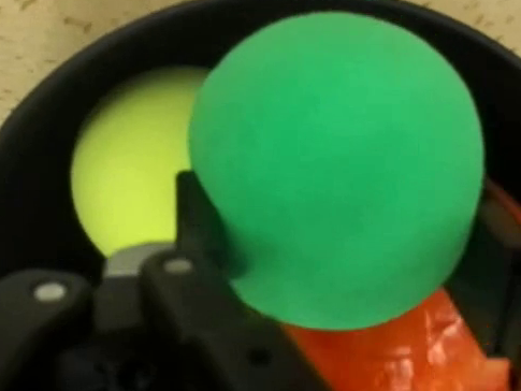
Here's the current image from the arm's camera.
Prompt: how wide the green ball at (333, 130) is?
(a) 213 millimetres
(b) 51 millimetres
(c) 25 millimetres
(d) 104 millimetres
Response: b

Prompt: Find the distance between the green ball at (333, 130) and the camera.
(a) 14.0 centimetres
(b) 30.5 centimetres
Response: a

